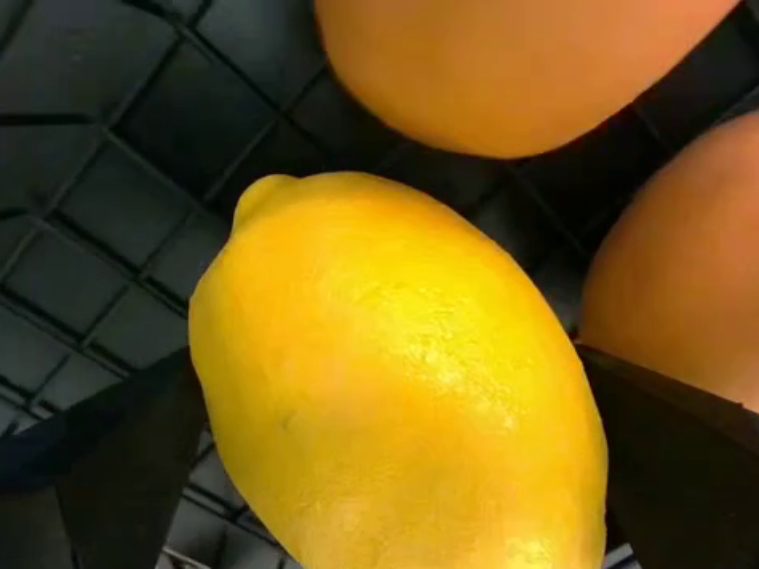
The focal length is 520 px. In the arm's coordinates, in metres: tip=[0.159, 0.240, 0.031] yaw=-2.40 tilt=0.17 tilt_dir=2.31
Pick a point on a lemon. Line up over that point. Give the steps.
Lemon: at (390, 384)
Going straight down, the gripper lands at: (406, 377)
Error right in the image ≈ -0.006 m
Error up in the image ≈ 0.022 m
Image right, in the arm's axes = (cos(yaw), sin(yaw)) = (cos(-2.40), sin(-2.40)) = (-0.737, -0.675)
Image up, in the arm's axes = (-sin(yaw), cos(yaw)) = (0.675, -0.737)
Move = error right × image right + error up × image up = -0.006 × (-0.737, -0.675) + 0.022 × (0.675, -0.737) = (0.019, -0.012) m
Target = tip + move = (0.159, 0.240) + (0.019, -0.012) = (0.178, 0.228) m
Distance to move = √(0.019² + (-0.012)²) = 0.022 m
Lined up before the move (within 0.02 m)? 0.022 ≥ 0.02, so no
